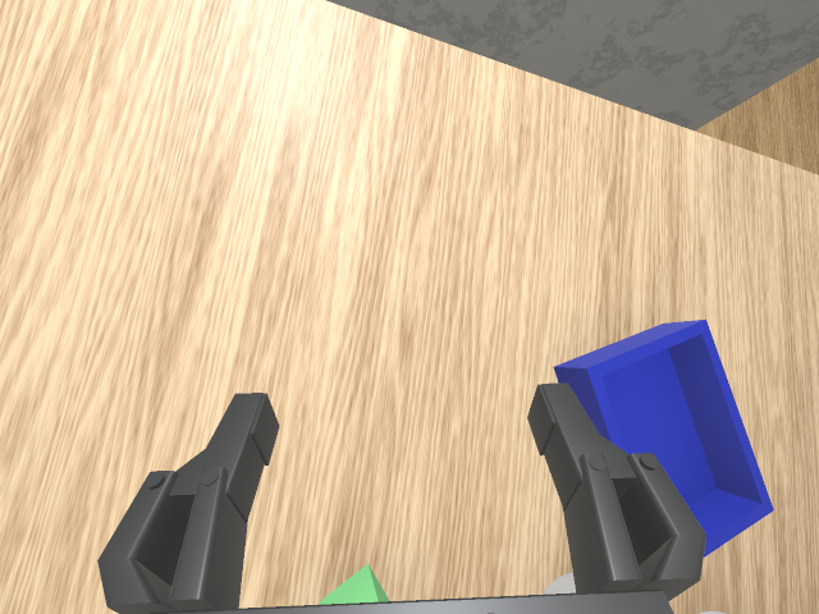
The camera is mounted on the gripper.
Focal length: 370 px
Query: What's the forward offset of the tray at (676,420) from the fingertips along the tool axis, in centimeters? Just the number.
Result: 4.0
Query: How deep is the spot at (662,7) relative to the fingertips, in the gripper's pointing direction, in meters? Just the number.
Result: 0.329
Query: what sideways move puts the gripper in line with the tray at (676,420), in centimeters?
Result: right: 16.1
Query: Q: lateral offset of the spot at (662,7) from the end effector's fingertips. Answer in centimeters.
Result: right: 23.8
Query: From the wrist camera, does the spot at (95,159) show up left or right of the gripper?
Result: left
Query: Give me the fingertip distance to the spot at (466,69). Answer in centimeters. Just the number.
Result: 19.5
